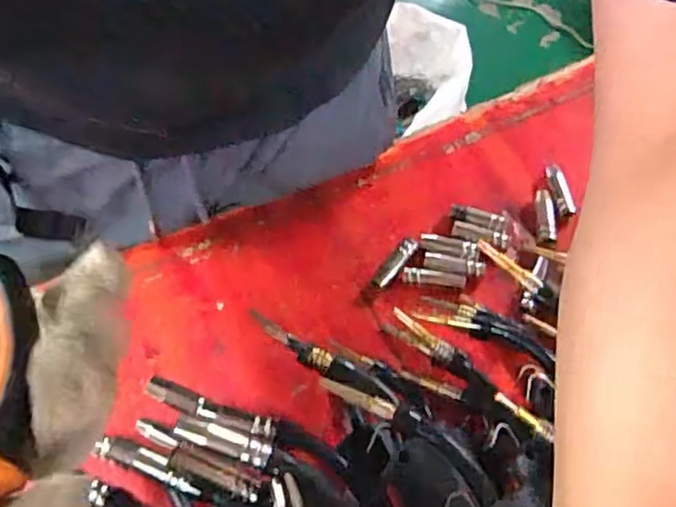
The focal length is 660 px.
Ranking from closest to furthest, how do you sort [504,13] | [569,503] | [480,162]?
[569,503] < [480,162] < [504,13]

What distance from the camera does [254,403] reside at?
51.4 centimetres

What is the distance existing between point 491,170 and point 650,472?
1.422ft

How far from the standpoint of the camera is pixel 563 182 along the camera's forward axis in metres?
0.59

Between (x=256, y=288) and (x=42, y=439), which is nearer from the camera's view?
(x=42, y=439)

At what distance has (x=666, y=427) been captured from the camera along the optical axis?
0.22m

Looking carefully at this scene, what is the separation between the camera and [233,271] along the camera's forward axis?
57.4 centimetres

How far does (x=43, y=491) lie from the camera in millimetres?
188

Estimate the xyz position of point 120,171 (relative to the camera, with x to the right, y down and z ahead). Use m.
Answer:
(-0.164, -0.062, 0.516)

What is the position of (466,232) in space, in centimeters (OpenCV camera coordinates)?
(11.3, -1.8, 56.5)

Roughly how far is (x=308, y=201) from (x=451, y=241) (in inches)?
5.42

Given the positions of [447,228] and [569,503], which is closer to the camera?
[569,503]

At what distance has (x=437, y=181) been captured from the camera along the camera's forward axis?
1.996 ft

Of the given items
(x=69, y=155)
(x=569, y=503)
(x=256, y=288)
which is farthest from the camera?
(x=256, y=288)

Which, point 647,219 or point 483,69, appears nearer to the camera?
point 647,219

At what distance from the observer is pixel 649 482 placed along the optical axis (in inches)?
8.56

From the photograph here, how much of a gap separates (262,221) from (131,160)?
0.428 ft

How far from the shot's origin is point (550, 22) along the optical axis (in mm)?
1709

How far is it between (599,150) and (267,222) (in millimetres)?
371

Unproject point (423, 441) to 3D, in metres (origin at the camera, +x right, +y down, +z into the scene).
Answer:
(0.052, 0.112, 0.387)

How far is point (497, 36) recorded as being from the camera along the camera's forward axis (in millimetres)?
1751

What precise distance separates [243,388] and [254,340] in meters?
0.04

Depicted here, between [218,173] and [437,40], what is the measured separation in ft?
3.29
